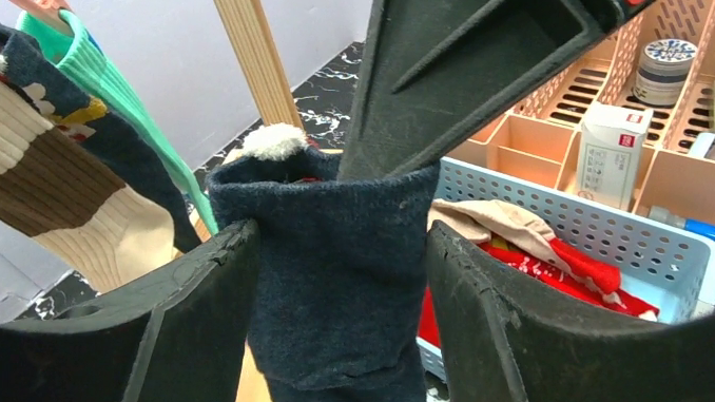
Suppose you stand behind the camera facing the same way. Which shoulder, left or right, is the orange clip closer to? left
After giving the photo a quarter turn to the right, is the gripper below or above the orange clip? below
